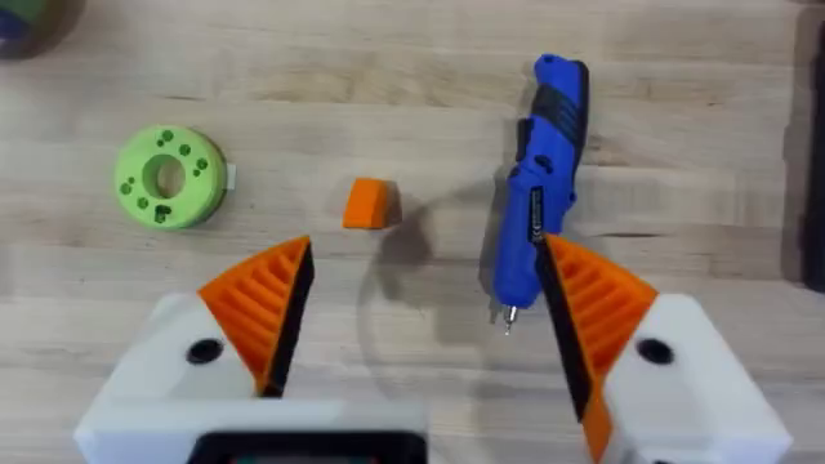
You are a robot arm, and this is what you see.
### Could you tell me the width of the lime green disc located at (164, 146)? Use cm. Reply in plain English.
The physical width of the lime green disc located at (164, 146) comes out to 9.2 centimetres.

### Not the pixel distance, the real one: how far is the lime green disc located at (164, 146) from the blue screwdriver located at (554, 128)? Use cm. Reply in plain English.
Measured point to point, the lime green disc located at (164, 146) and the blue screwdriver located at (554, 128) are 32.3 centimetres apart.

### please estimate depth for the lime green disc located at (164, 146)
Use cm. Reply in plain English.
The camera sees the lime green disc located at (164, 146) at a depth of 39.7 centimetres.

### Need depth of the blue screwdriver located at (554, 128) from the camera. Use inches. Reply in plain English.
The blue screwdriver located at (554, 128) is at a depth of 14.6 inches.

